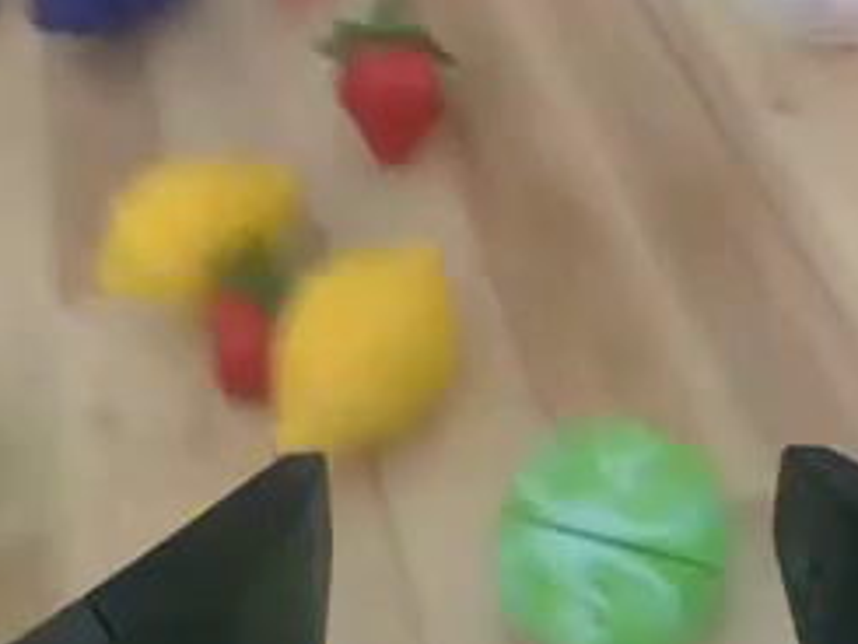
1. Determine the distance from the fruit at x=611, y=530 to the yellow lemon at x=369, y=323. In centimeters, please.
8.2 cm.
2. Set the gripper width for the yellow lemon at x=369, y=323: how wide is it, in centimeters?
4.5 cm.
